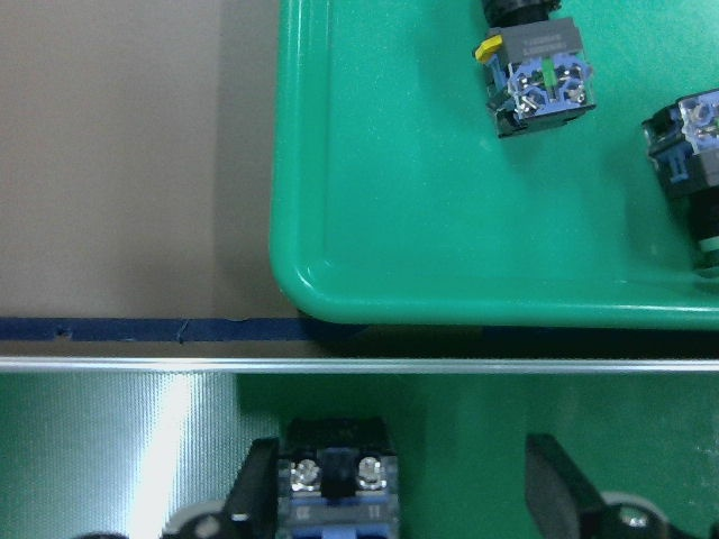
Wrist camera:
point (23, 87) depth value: 9.1 in
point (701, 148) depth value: 8.4 in
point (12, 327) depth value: 8.8 in
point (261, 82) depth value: 9.3 in
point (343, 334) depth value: 9.1 in
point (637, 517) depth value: 4.1 in
